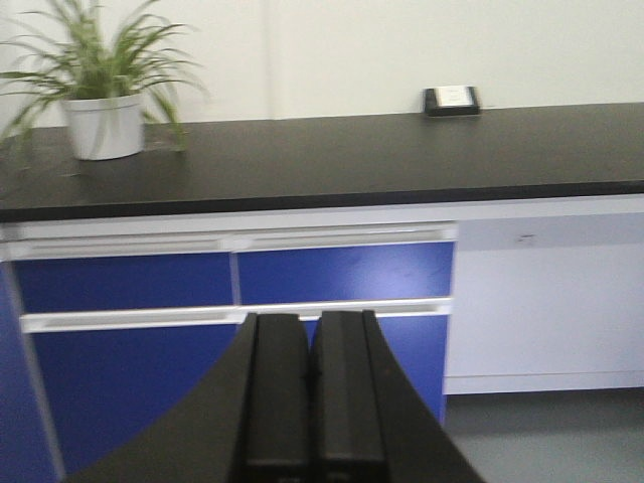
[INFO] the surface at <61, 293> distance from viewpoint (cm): 89.4
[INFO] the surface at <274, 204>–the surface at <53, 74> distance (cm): 59.0
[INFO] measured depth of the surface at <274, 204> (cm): 80.5
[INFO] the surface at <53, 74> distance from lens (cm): 103.5
